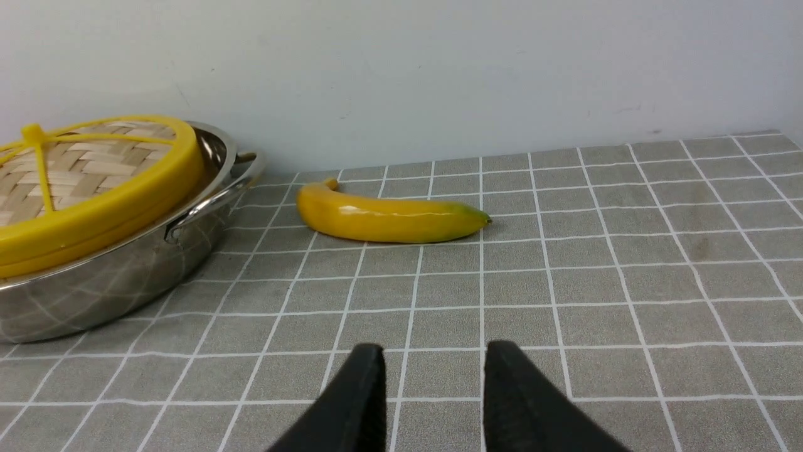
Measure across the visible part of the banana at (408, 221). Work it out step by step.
Real size ~ 16.4 cm
Opposite edges: (296, 200), (472, 234)
Size in pixels = sqrt((472 - 296)**2 + (234 - 200)**2) = 179 px
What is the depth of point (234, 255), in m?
0.495
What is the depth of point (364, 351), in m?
0.110
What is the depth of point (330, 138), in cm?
61.2
